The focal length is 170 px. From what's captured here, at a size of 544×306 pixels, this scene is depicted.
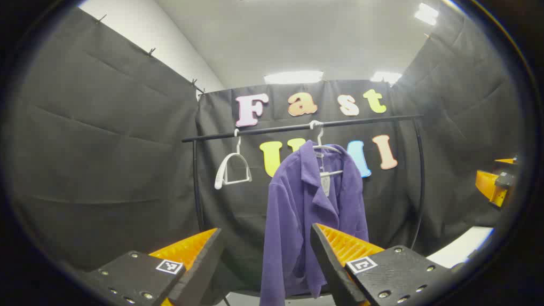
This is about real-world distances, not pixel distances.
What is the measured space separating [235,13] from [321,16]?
1.02m

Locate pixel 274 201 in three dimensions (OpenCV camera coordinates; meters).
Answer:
(0.007, 0.125, 0.376)

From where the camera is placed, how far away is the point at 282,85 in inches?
53.94

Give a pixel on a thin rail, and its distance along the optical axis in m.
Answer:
(293, 128), 0.543 m

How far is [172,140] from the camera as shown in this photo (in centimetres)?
97.3

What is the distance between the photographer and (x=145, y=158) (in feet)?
2.43

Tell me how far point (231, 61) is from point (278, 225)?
2648 millimetres

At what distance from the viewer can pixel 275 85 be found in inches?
53.97

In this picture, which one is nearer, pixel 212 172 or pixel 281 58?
pixel 212 172

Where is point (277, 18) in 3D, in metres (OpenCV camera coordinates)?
(0.096, -1.749, 1.385)

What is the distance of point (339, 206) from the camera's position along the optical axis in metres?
0.55

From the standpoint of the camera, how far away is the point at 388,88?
1.26 meters

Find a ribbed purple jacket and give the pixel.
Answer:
[301,214]

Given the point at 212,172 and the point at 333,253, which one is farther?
the point at 212,172

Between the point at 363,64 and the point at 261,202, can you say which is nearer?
the point at 261,202

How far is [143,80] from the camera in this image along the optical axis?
72.3 centimetres

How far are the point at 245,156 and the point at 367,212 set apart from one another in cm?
99.1

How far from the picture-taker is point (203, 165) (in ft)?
3.83

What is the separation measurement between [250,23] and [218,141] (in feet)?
5.40
